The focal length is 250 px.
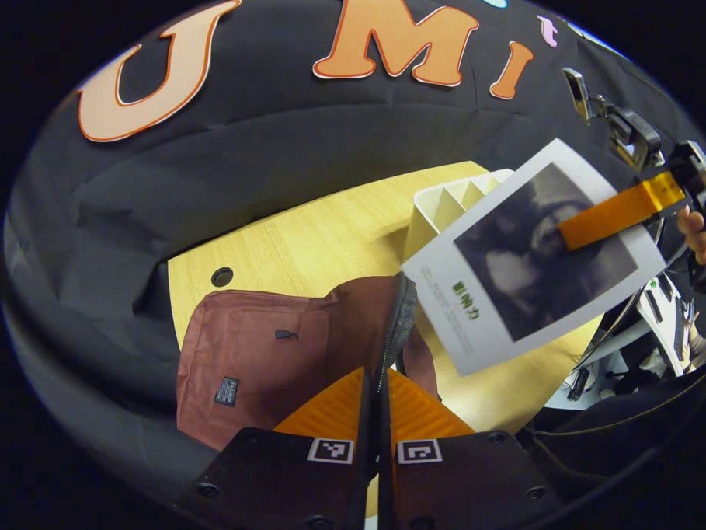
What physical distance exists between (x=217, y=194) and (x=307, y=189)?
238 millimetres

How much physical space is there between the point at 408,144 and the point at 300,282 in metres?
0.525

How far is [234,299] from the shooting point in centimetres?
38.3

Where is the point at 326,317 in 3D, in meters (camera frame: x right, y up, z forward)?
(-0.044, -0.098, 0.400)

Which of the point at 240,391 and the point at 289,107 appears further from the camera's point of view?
the point at 289,107

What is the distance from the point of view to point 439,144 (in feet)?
2.282

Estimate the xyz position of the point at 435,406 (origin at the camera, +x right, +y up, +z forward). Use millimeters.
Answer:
(36, -73, 91)

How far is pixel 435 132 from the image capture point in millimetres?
617

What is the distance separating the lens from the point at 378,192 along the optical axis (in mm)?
716

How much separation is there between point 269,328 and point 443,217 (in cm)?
40.8

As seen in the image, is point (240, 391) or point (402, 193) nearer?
point (240, 391)

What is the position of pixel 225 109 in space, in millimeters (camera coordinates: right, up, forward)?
(-221, 302, 301)

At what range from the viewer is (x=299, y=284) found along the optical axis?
51.4 cm

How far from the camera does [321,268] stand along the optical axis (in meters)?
0.541

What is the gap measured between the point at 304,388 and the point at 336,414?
0.274 metres

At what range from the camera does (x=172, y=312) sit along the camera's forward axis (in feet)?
1.494

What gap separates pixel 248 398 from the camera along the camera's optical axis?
29.2cm

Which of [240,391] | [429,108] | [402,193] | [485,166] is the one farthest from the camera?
[485,166]

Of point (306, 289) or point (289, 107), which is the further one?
point (306, 289)

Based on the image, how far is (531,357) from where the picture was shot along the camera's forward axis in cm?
40.2

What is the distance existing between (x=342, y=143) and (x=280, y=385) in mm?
561

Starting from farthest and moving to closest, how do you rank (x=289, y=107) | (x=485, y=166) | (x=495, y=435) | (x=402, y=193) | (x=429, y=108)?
(x=485, y=166) → (x=402, y=193) → (x=429, y=108) → (x=289, y=107) → (x=495, y=435)

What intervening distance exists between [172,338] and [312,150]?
61.3 centimetres
